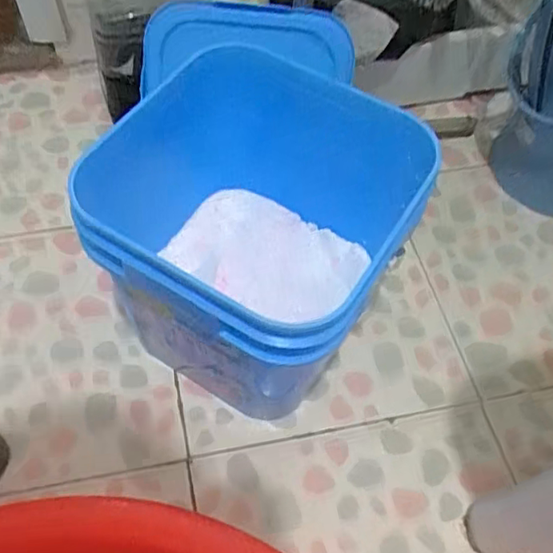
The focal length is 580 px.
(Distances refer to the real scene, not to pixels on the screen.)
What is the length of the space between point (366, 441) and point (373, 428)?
0.02 metres

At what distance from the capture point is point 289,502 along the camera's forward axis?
0.54 m

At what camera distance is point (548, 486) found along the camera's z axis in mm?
454

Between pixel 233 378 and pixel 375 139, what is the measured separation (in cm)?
24.8

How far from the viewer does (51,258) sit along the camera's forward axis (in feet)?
2.23

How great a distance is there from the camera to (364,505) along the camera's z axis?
1.770 feet

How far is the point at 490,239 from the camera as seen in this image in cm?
73.9

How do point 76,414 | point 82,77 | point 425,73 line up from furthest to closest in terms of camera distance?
point 82,77, point 425,73, point 76,414

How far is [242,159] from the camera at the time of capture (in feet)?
2.09

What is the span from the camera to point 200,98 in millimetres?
544

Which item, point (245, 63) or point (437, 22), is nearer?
point (245, 63)

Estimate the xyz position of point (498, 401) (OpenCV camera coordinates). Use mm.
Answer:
(231, 131, 618)

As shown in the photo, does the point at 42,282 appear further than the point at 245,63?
Yes

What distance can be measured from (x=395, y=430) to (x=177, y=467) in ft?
0.72

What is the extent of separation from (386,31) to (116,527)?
0.59 m

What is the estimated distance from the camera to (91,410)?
577 mm

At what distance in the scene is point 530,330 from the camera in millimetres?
666

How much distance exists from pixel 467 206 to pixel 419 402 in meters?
0.29

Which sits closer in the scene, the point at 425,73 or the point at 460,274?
the point at 460,274

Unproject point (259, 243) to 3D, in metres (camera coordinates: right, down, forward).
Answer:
(-0.019, -0.036, 0.649)

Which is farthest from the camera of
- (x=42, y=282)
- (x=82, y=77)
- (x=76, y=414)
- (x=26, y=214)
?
(x=82, y=77)

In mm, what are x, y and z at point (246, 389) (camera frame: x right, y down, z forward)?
(-28, 102, 518)

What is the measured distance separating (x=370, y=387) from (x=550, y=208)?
34.4 cm
